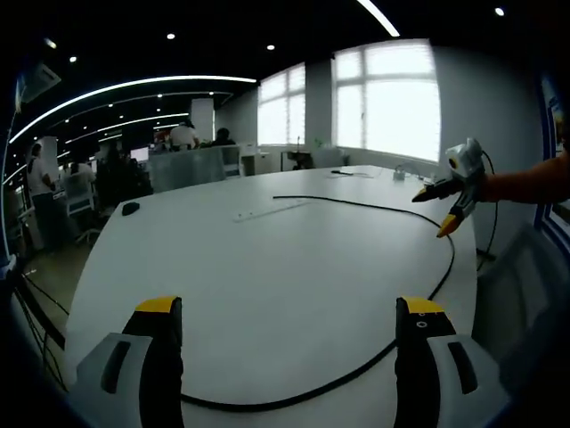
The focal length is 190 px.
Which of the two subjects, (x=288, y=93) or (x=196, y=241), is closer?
(x=196, y=241)

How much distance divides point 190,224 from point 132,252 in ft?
0.63

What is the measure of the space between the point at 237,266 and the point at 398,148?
263.4cm

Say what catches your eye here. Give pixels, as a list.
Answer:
- cable [357,373]

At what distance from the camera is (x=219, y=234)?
17.02 inches

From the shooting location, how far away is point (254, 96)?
14.681ft

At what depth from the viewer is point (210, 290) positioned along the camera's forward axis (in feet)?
0.85

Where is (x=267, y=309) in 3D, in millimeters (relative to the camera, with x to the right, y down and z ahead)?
(-28, 129, 234)

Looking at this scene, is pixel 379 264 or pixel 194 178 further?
pixel 194 178

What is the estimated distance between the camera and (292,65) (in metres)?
3.15

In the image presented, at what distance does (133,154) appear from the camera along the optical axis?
7.594 feet

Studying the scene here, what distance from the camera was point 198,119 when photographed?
16.656 feet

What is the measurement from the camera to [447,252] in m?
0.33

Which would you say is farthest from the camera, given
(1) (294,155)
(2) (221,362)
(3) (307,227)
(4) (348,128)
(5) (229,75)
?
(5) (229,75)

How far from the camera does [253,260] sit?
34.1 cm

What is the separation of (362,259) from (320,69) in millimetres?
3656

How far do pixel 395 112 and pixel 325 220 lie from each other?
2476mm

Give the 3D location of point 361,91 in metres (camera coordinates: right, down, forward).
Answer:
(1.128, -1.919, 2.306)
